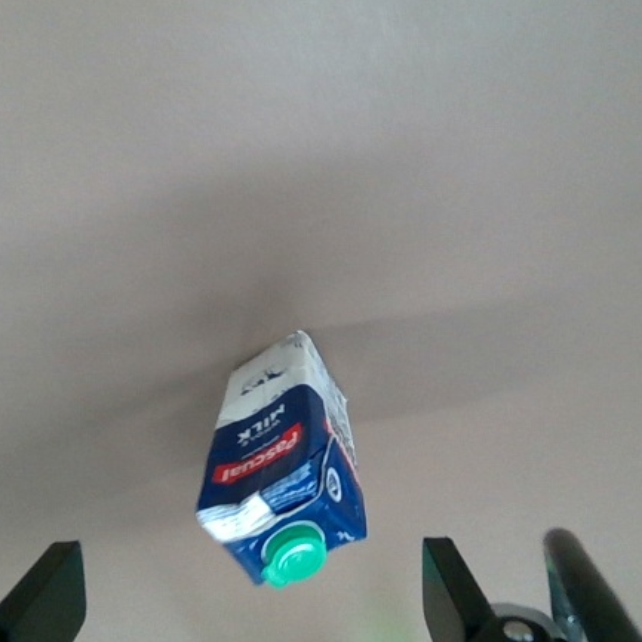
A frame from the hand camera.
- the milk near column 289, row 463 distance (gripper tips): 13.3 cm
